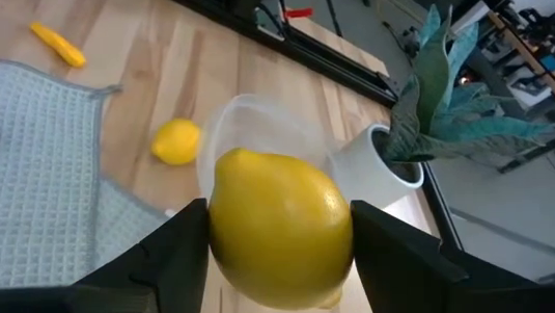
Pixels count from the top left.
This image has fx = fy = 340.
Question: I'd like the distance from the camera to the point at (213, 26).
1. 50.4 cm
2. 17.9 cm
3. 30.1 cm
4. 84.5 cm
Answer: 1

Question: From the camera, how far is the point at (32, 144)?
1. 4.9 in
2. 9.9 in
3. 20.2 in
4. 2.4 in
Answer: 2

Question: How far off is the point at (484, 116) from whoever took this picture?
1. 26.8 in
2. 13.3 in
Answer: 2

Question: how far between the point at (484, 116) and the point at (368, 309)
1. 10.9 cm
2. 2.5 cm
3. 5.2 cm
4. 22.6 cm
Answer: 4

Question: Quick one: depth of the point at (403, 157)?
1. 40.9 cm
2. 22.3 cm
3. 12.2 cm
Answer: 1

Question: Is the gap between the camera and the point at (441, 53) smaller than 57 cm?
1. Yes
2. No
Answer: 1

